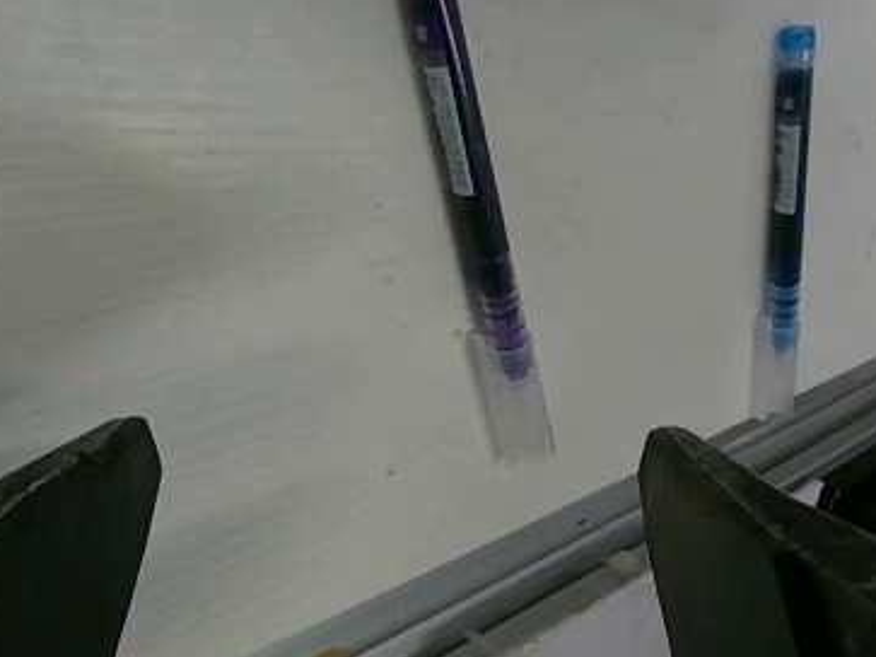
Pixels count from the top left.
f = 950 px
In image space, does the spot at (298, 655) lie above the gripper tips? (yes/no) no
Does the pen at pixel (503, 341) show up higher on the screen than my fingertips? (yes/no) yes
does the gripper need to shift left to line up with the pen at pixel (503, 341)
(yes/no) no
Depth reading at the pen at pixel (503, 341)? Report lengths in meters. 0.235
